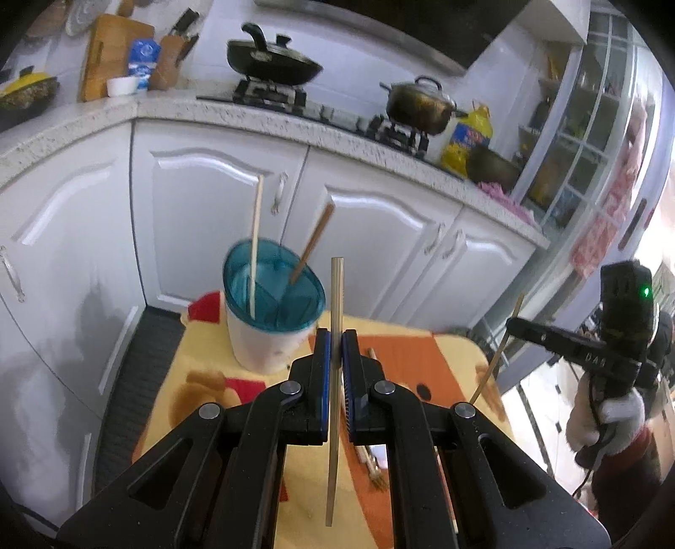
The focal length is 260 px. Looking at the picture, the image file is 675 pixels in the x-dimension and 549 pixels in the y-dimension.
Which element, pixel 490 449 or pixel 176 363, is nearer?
pixel 490 449

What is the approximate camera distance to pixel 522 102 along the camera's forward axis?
860 mm

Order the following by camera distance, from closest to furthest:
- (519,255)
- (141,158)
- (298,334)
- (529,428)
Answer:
(298,334) → (141,158) → (519,255) → (529,428)

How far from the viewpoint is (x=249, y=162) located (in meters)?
0.52

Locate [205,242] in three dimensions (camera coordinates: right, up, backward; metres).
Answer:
(-0.352, 0.094, -0.645)

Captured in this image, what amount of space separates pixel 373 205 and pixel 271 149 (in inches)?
10.99

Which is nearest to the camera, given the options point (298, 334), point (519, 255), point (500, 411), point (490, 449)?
point (490, 449)

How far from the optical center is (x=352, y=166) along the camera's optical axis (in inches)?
21.87

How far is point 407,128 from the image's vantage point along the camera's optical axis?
0.71 metres

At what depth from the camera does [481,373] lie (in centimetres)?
45.7

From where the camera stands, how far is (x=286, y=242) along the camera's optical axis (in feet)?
2.22

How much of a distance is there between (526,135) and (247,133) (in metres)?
1.30

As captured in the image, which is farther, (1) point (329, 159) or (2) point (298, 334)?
(1) point (329, 159)

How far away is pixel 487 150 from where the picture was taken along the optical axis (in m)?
0.74

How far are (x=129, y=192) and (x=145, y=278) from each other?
1.010 feet

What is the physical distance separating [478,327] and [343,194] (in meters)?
0.87

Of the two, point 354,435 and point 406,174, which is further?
point 406,174

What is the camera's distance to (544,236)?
710 millimetres

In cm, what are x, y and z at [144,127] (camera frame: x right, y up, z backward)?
(-44.4, 34.9, -41.3)

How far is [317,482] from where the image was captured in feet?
0.76

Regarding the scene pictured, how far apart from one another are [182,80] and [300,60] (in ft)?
1.91

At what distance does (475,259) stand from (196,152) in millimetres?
869

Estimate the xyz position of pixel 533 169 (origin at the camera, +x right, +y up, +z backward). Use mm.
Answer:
(877, 474, -824)
